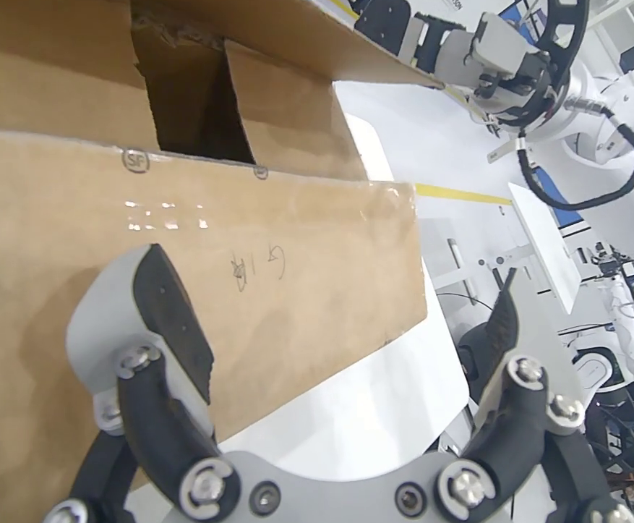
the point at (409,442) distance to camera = 48.7 cm
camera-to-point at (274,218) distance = 19.1 cm
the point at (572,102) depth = 25.7 cm
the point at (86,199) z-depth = 12.4 cm
